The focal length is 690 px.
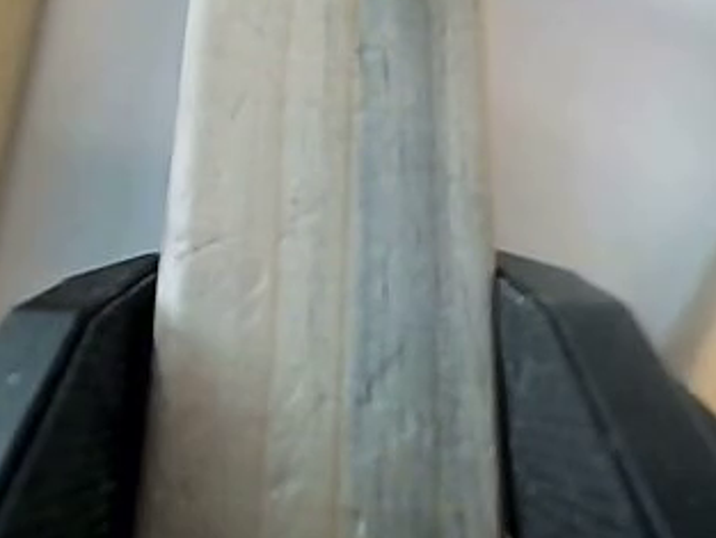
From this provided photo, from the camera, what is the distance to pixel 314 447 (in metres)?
0.081

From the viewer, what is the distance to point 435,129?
93 millimetres

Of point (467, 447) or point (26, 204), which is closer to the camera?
point (467, 447)

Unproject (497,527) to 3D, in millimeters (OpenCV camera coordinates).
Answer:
(15, 28, 78)

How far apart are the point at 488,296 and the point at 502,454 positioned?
0.019 m

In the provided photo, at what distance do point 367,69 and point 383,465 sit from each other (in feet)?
0.171

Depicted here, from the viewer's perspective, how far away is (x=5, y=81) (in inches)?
4.08

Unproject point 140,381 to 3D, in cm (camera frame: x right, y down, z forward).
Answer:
(-2.6, 1.3, 8.3)

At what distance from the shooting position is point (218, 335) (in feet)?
0.273

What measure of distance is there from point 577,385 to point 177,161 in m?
0.057

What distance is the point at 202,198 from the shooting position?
0.289 feet

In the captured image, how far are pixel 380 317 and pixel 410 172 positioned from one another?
2.0 centimetres

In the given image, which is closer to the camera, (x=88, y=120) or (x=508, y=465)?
(x=508, y=465)

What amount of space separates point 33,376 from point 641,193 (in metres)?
0.091

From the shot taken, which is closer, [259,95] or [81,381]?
[81,381]

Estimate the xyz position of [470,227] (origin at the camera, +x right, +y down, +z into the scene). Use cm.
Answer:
(1.4, -0.5, 9.0)

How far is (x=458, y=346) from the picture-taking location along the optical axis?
0.278 feet

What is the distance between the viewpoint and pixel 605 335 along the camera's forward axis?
0.071 meters

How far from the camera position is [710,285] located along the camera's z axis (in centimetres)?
10.7

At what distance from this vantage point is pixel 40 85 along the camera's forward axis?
10.6 cm
